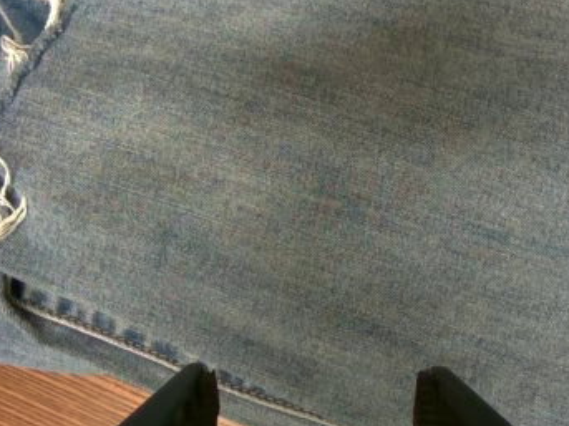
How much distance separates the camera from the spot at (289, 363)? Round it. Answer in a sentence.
From the viewpoint of this photo, the spot at (289, 363) is 19 centimeters away.
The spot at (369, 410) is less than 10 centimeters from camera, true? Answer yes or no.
No
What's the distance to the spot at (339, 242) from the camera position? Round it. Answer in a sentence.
The camera sees the spot at (339, 242) at a depth of 19 centimeters.
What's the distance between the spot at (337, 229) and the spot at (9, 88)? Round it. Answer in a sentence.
The actual distance between the spot at (337, 229) and the spot at (9, 88) is close to 13 centimeters.
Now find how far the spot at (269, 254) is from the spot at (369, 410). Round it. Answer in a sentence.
The distance from the spot at (369, 410) to the spot at (269, 254) is 7 centimeters.
